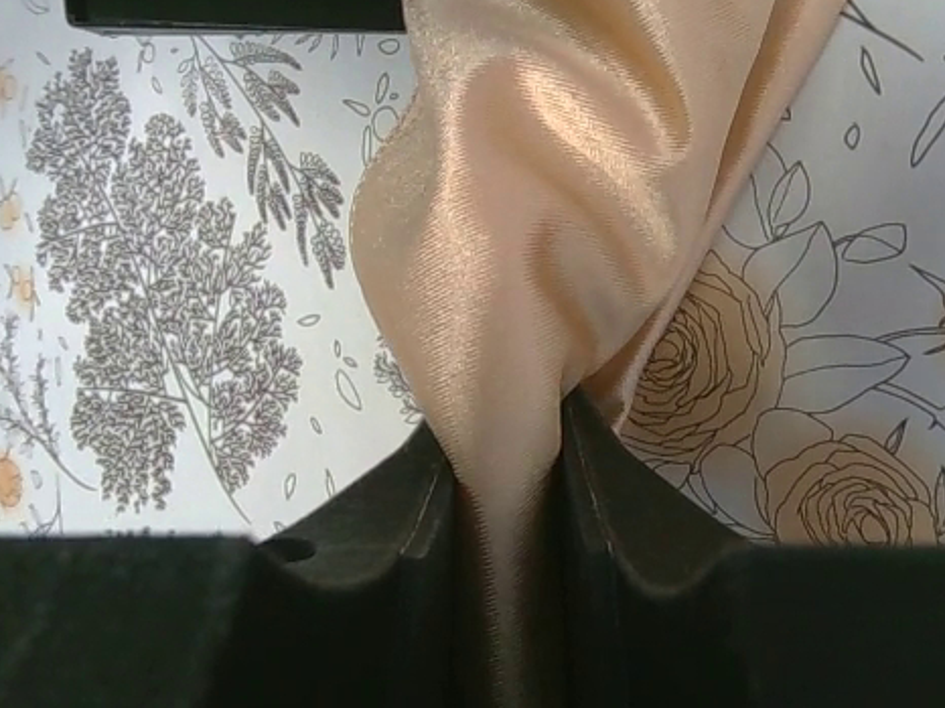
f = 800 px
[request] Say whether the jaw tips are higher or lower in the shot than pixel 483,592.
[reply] higher
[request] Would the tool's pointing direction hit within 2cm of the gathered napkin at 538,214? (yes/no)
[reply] no
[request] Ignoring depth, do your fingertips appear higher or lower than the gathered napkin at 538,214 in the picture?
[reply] lower
